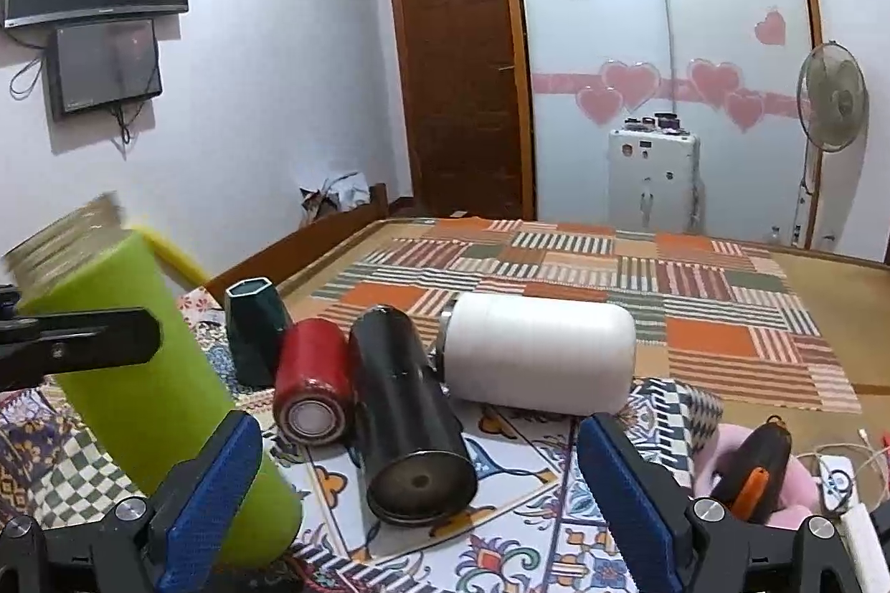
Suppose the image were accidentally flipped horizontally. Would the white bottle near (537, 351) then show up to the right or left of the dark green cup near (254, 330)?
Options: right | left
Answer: left
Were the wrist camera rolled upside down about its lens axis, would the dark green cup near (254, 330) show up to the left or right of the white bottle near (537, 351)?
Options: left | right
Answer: right
